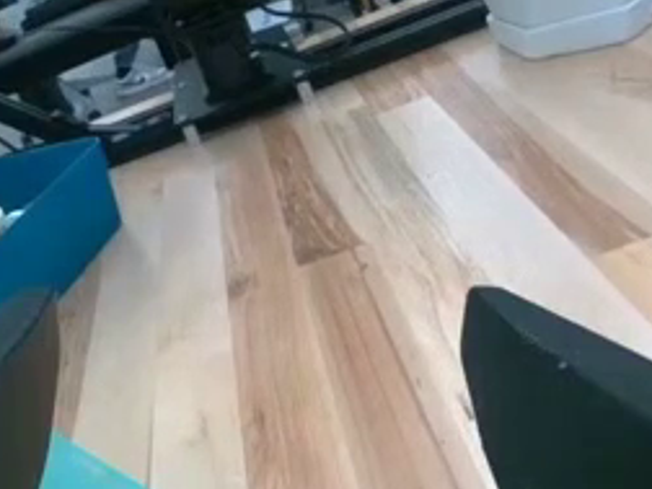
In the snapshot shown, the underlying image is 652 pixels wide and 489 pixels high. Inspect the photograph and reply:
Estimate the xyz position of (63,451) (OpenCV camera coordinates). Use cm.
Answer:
(-9.6, 7.6, 30.0)

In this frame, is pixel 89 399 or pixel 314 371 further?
pixel 89 399

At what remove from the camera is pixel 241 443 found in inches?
15.00

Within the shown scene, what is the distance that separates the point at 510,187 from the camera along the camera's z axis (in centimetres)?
50.3

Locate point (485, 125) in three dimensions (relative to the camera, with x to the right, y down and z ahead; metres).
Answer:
(0.105, -0.081, 0.587)

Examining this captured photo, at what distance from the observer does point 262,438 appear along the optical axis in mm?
380

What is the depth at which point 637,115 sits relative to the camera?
533 millimetres

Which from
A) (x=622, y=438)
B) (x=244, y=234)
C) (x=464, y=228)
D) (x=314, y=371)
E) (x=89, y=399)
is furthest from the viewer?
(x=244, y=234)

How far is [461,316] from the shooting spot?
414mm

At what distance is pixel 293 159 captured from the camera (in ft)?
2.112

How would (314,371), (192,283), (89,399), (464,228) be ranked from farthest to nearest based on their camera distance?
(192,283), (464,228), (89,399), (314,371)

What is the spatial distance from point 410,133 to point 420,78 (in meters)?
0.107

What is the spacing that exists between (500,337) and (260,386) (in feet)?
1.063

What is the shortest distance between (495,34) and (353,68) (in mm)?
134

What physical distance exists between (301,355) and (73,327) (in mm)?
174

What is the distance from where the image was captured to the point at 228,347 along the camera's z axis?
450mm

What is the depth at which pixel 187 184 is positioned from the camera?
0.668 meters

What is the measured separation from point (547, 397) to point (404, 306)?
0.346 m

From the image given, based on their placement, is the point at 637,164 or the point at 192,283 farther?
the point at 192,283

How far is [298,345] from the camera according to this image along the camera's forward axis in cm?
43.2

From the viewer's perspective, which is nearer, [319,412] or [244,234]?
[319,412]

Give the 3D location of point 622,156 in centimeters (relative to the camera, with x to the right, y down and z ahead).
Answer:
(16.1, -5.0, 49.7)

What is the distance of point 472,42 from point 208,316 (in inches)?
15.17
